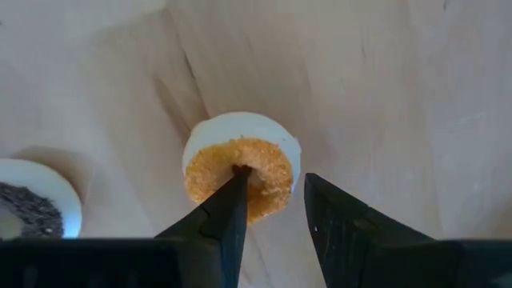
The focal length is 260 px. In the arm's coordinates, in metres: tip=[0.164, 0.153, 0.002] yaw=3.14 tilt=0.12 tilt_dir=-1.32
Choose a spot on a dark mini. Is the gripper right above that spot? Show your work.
Dark mini: pixel (28, 211)
Going straight down, the gripper lands at: (282, 189)
Gap right in the picture ≈ -0.100 m
Gap up in the picture ≈ -0.006 m
Picture right, in the arm's axes = (cos(yaw), sin(yaw)) = (cos(3.14), sin(3.14)) = (-1.000, 0.002)
Picture up, in the arm's axes = (-sin(yaw), cos(yaw)) = (-0.002, -1.000)
Move = gap right × picture right + gap up × picture up = -0.100 × (-1.000, 0.002) + (-0.006) × (-0.002, -1.000) = (0.100, 0.006) m
Goal = tip + move = (0.164, 0.153) + (0.100, 0.006) = (0.264, 0.159) m
Distance to move = √(0.100² + 0.006²) = 0.100 m
Lined up (within 0.02 m)? 0.100 ≥ 0.02, so no
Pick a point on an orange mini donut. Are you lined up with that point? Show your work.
Orange mini donut: pixel (264, 139)
Going straight down, the gripper lands at: (282, 189)
Gap right in the picture ≈ -0.007 m
Gap up in the picture ≈ 0.022 m
Picture right, in the arm's axes = (cos(yaw), sin(yaw)) = (cos(3.14), sin(3.14)) = (-1.000, 0.002)
Picture up, in the arm's axes = (-sin(yaw), cos(yaw)) = (-0.002, -1.000)
Move = gap right × picture right + gap up × picture up = -0.007 × (-1.000, 0.002) + 0.022 × (-0.002, -1.000) = (0.007, -0.022) m
Goal = tip + move = (0.164, 0.153) + (0.007, -0.022) = (0.171, 0.131) m
Distance to move = √(0.007² + (-0.022)²) = 0.023 m
Lined up (within 0.02 m)? 0.023 ≥ 0.02, so no
